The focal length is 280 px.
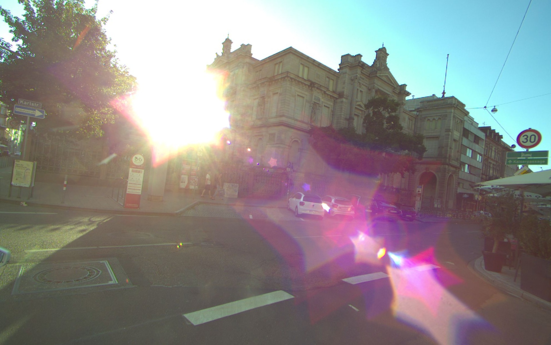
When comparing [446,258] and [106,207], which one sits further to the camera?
[106,207]

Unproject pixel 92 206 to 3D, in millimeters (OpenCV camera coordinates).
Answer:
(-6657, 916, 10224)

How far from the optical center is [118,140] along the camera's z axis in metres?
53.3

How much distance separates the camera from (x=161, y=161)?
1367 centimetres

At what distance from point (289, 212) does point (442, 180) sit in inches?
1517

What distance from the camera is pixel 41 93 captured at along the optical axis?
1440 cm

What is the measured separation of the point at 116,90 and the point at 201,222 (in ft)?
37.6

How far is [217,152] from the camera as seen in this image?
1569 inches

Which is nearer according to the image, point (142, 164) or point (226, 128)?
point (142, 164)

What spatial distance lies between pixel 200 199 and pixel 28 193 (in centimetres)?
812

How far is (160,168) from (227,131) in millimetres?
23929

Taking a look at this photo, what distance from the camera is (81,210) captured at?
31.8 feet

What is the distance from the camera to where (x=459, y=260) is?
31.8ft

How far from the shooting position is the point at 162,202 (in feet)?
45.1

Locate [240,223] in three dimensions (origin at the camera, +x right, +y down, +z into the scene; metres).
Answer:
(-1.49, 1.69, 11.52)

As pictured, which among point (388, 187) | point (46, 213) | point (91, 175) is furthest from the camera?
point (388, 187)

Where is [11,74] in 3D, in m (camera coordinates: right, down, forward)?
(-13.07, -4.98, 13.95)

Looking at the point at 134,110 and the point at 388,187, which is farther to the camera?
the point at 134,110

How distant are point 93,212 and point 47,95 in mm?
8761

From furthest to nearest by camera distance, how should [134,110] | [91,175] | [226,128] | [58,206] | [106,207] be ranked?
[134,110]
[226,128]
[91,175]
[106,207]
[58,206]

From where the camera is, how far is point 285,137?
1274 inches

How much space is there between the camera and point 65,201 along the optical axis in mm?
10526

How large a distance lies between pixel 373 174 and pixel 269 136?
12532 mm
